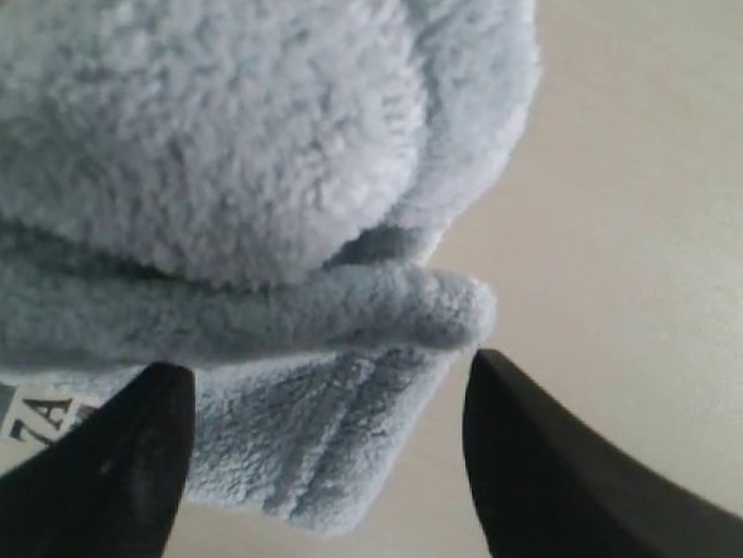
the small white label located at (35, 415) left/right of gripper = left
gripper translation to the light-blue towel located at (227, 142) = left 0.014 m / up 0.055 m / back 0.023 m
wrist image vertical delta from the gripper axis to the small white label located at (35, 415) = down 0.018 m
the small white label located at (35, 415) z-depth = 0.144 m
